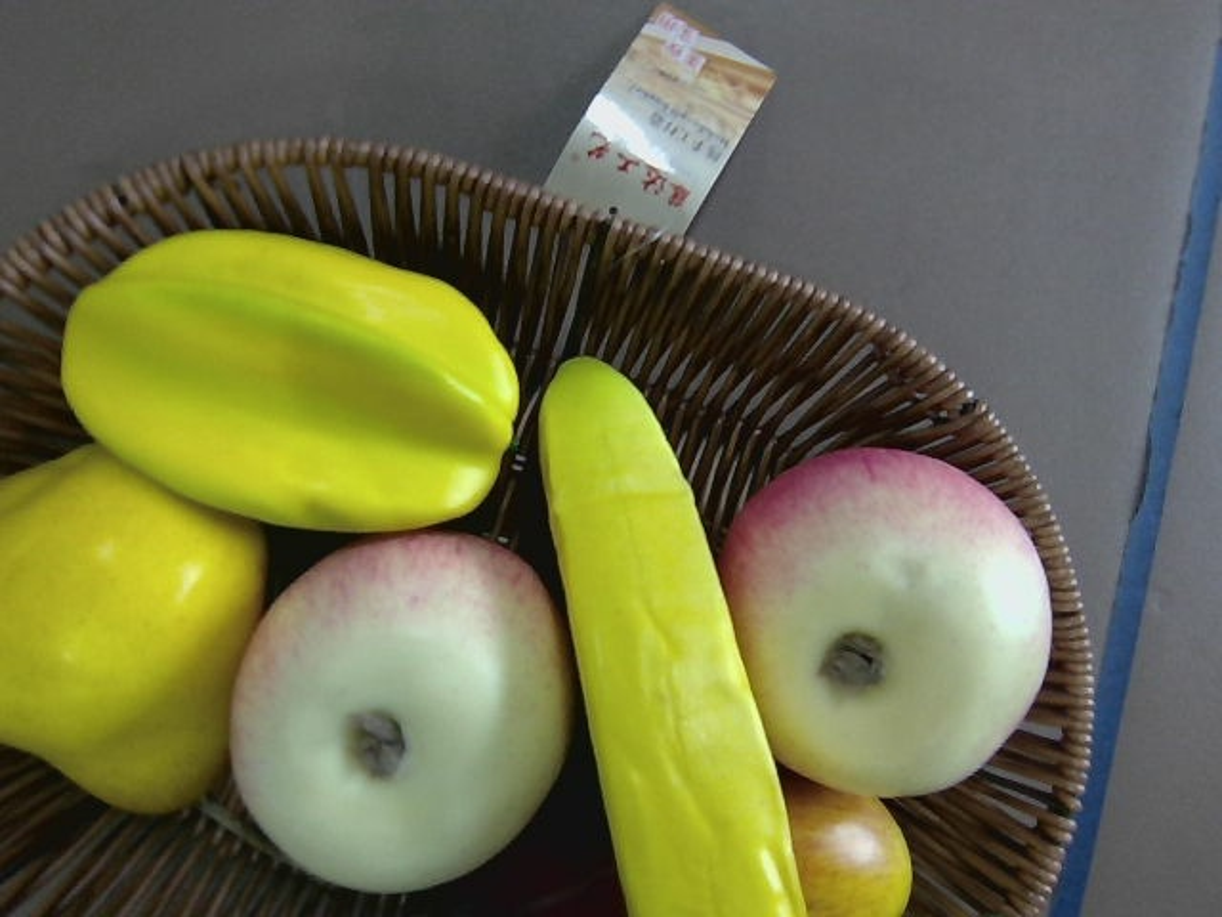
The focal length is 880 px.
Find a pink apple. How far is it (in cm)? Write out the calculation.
Pixel: (884, 581)
Edges: (845, 450), (944, 785)
Apparent span = sqrt((944 - 845)^2 + (785 - 450)^2) = 349 px
Actual span: about 7.7 cm
Distance from the camera = focal length * actual span / apparent span = 880 * 7.7 / 349 = 19.4 cm
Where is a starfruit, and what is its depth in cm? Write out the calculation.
Pixel: (298, 383)
Edges: (68, 326), (510, 437)
Apparent span = sqrt((510 - 68)^2 + (437 - 326)^2) = 456 px
Actual span: about 10.0 cm
Distance from the camera = focal length * actual span / apparent span = 880 * 10.0 / 456 = 19.3 cm
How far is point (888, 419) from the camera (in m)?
0.240
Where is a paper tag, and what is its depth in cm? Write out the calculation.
Pixel: (655, 138)
Edges: (600, 91), (723, 165)
Apparent span = sqrt((723 - 600)^2 + (165 - 91)^2) = 144 px
Actual span: about 4.2 cm
Distance from the camera = focal length * actual span / apparent span = 880 * 4.2 / 144 = 25.7 cm
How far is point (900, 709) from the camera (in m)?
0.186
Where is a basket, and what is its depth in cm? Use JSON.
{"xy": [760, 371], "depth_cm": 24.3}
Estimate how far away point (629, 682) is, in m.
0.176
